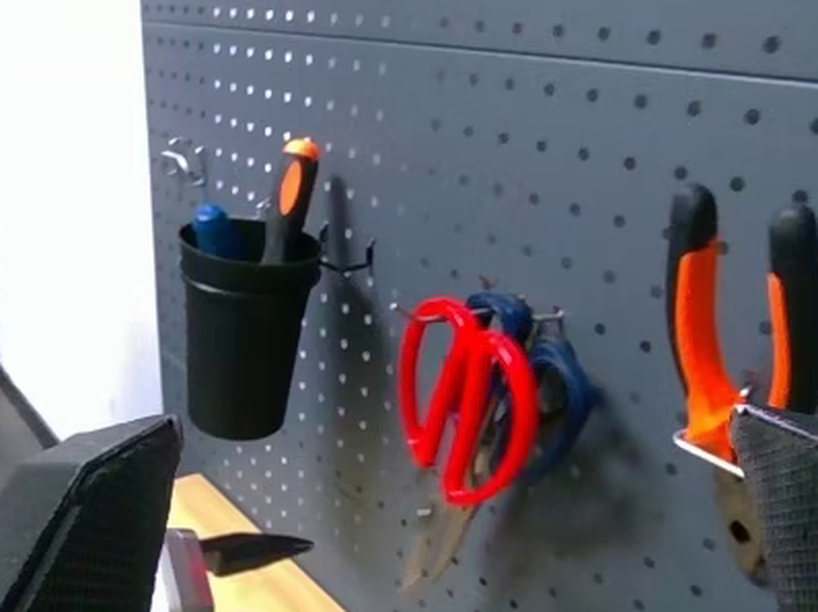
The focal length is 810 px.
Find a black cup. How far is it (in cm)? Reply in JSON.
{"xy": [243, 304], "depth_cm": 43.8}
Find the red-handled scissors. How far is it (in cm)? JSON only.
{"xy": [481, 352], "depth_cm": 34.5}
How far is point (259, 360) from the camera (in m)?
0.461
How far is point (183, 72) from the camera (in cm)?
61.1
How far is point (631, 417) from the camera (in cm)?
35.6
